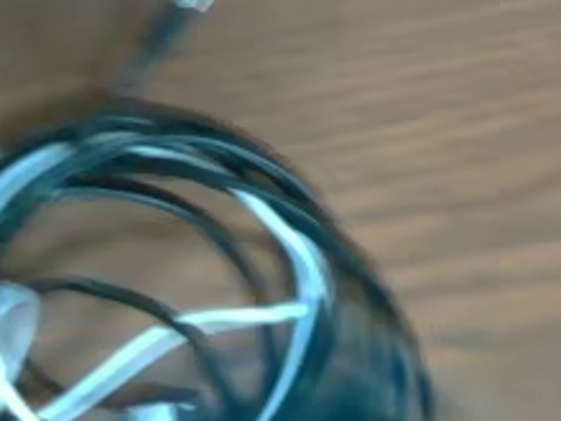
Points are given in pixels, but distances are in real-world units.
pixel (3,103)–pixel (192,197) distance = 7.0 cm.
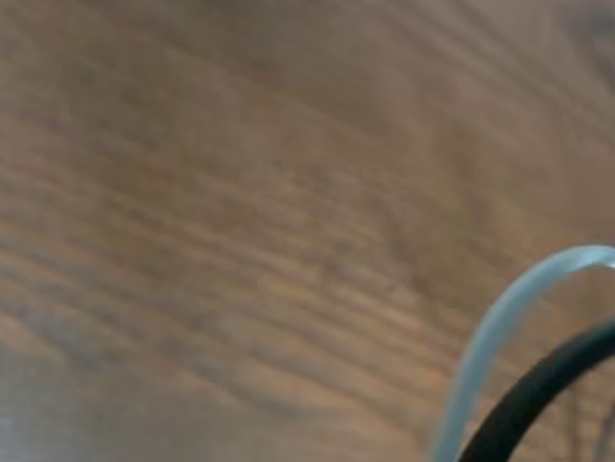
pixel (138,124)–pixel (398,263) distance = 13.3 cm.
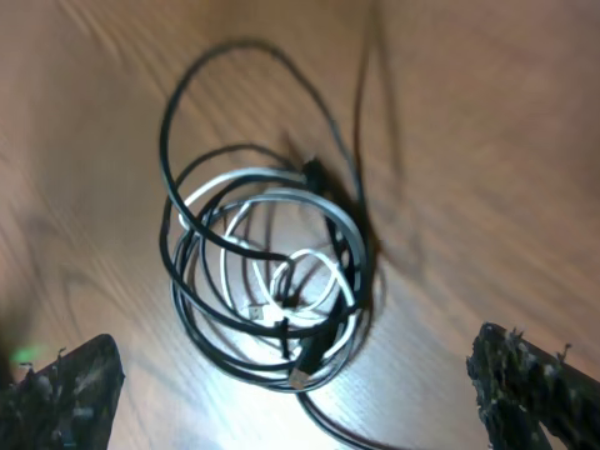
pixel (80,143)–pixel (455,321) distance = 39.5 cm.
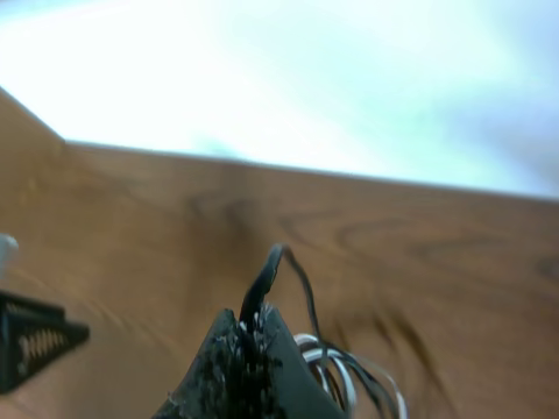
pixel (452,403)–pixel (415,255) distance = 17.8 cm.
